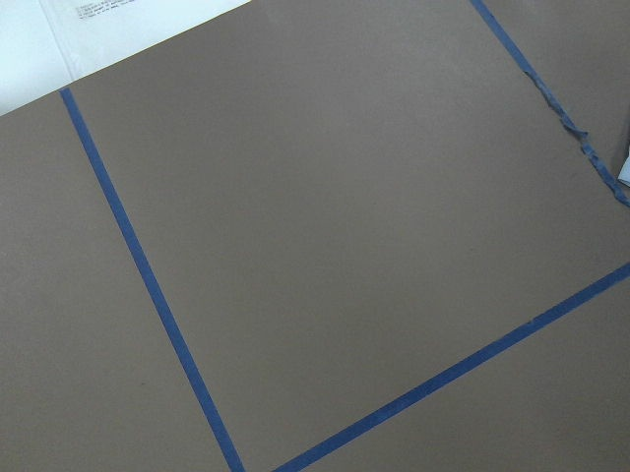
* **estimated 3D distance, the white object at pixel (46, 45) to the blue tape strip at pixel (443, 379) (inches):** 24
